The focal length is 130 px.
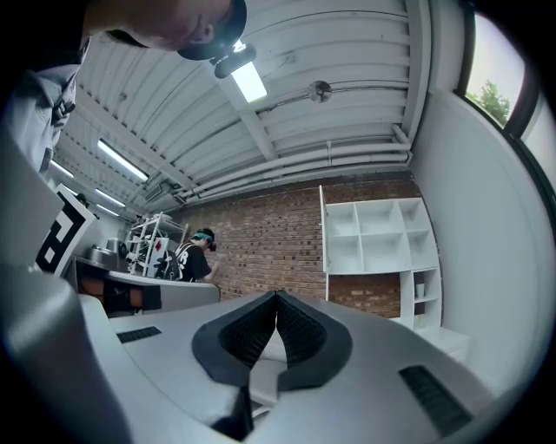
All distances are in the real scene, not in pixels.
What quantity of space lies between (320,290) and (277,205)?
1.191 meters

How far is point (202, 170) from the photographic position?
218.6 cm

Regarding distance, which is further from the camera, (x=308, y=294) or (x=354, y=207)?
(x=308, y=294)

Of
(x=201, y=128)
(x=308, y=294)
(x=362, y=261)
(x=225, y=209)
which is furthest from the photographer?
(x=225, y=209)

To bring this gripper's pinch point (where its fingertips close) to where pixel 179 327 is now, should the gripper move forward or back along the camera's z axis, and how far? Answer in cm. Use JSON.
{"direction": "back", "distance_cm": 5.8}

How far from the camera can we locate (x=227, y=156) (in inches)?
75.00

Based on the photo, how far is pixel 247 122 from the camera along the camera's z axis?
1.207 metres

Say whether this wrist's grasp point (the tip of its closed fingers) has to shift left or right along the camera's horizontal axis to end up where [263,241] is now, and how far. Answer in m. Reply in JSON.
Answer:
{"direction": "left", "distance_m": 0.190}

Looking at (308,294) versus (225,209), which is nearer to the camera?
(308,294)

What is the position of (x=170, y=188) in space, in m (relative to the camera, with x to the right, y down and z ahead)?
(-2.495, -0.871, 2.471)

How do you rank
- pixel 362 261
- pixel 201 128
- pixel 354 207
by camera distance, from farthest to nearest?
pixel 201 128 → pixel 354 207 → pixel 362 261

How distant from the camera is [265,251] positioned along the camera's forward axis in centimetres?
162.2

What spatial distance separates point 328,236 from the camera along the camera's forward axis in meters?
1.119

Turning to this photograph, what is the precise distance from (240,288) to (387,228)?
1841 mm

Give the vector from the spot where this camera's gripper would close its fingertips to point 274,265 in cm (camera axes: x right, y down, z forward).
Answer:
(-3.9, 41.4, 140.0)

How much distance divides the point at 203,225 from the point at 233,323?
2.617m

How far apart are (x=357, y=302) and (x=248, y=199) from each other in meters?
2.022

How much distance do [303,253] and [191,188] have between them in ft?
8.607

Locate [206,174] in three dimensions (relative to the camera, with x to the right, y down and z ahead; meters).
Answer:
(-1.428, -1.017, 2.301)

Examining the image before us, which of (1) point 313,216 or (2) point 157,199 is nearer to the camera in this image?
(1) point 313,216

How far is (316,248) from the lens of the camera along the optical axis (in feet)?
4.621

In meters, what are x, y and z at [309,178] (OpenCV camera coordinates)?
(0.442, -0.689, 1.793)

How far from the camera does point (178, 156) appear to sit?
185.0 cm

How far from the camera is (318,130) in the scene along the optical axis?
1.427 m

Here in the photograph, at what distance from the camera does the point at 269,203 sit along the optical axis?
1.891m

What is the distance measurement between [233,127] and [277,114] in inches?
24.09

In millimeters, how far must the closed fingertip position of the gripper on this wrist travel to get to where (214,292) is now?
79
